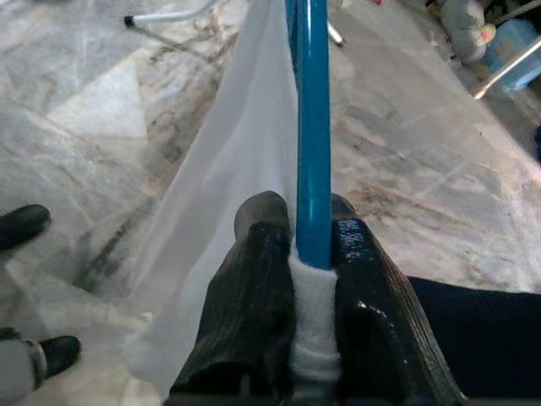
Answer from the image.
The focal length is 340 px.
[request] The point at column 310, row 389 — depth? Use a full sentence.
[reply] The scene depth at the point at column 310, row 389 is 6.0 cm.
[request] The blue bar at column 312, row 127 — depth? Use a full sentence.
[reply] The scene depth at the blue bar at column 312, row 127 is 7.3 cm.
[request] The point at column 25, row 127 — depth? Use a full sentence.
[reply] The scene depth at the point at column 25, row 127 is 83.4 cm.
